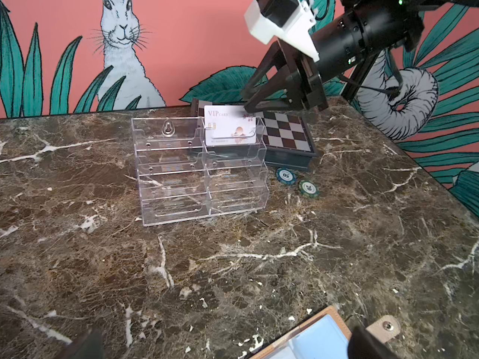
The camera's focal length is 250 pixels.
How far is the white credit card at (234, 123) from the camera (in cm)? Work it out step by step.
Physical size: about 8.4 cm
Edge pixels: (204, 125), (255, 123)
Size in the image = sqrt((255 - 204)^2 + (125 - 123)^2) = 51 px
Distance = focal length * physical size / size in the image = 250 * 8.4 / 51 = 41.2 cm
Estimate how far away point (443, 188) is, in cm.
55.5
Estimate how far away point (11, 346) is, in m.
0.248
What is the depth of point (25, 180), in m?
0.367
